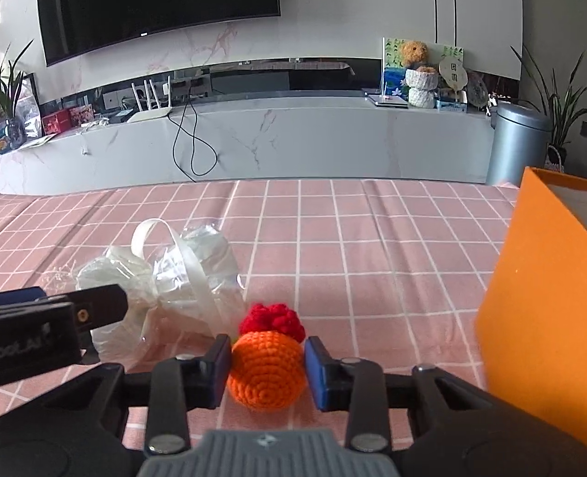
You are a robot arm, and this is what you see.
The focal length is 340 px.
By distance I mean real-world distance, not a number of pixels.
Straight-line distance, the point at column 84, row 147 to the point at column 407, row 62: 150cm.
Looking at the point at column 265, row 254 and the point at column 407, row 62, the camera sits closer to the point at column 265, row 254.
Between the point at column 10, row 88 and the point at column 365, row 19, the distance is 187cm.
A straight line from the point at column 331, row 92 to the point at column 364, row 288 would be 142cm long.
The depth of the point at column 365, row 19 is 128cm.
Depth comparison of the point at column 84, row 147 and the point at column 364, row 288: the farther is the point at column 84, row 147.
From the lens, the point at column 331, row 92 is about 148cm away.
